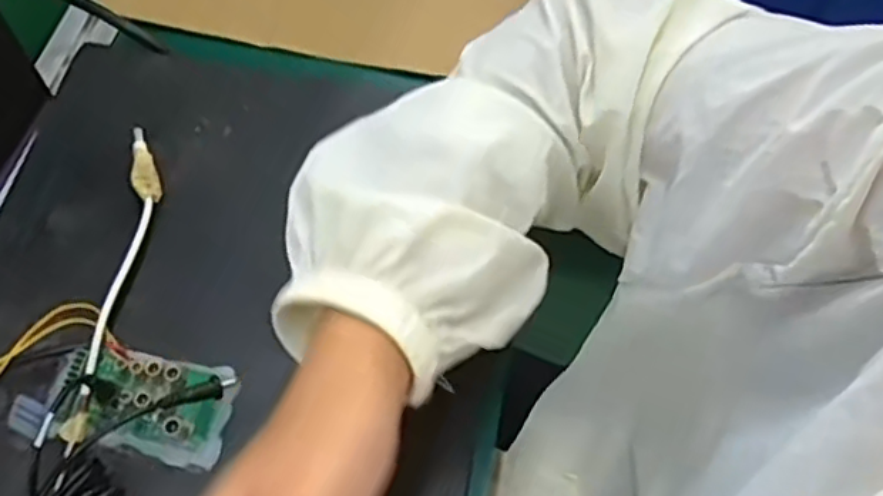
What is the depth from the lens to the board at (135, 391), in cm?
40.9
